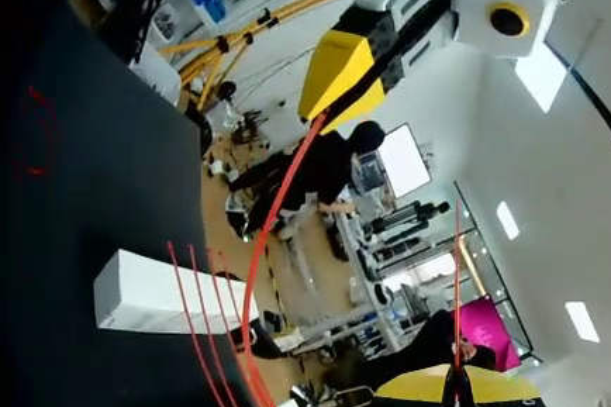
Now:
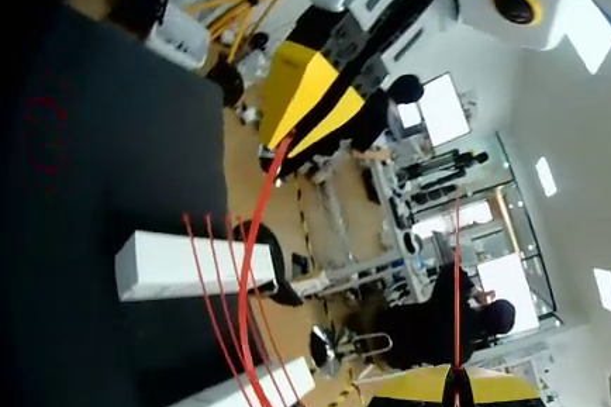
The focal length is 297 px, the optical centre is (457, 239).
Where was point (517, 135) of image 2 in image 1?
[476, 183]
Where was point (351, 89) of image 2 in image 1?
[378, 81]
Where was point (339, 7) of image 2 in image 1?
[383, 8]
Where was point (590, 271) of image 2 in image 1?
[562, 306]
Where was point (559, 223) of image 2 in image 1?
[525, 264]
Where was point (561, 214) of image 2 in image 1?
[526, 255]
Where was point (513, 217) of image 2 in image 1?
[478, 265]
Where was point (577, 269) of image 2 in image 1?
[549, 306]
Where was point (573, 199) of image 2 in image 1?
[537, 237]
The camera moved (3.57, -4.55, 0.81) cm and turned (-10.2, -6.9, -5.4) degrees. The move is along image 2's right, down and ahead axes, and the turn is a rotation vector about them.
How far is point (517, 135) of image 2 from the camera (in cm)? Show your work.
In image 1: (476, 183)
Lens distortion: small
Corrected for the turn = (476, 183) rotated by (10.2, 6.9, 5.4) degrees = (523, 128)
Shift in y = 128 − 135 = -7 px, too small to triangulate
Depth ≈ 556.7 cm
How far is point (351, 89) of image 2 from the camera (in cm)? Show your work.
In image 1: (378, 81)
Lens distortion: too large to triangulate
Depth ≈ 12.4 cm
